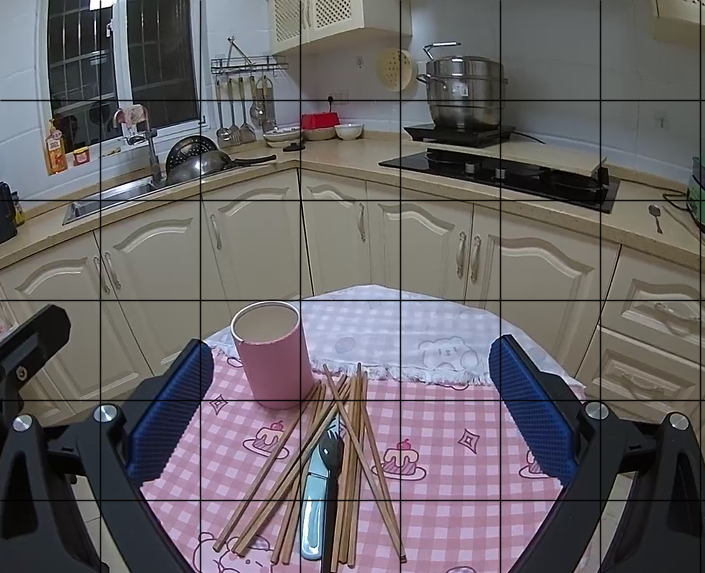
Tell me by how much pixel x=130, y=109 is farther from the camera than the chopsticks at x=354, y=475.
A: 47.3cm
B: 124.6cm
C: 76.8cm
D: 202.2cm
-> C: 76.8cm
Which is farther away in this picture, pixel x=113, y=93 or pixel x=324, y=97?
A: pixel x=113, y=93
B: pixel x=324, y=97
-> B: pixel x=324, y=97
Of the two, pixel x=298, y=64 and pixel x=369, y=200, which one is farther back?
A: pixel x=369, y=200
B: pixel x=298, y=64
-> B: pixel x=298, y=64
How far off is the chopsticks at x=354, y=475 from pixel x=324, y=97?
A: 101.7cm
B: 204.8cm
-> B: 204.8cm
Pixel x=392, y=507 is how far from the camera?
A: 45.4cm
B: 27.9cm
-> B: 27.9cm
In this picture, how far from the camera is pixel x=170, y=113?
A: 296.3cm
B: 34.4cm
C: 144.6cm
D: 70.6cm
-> C: 144.6cm
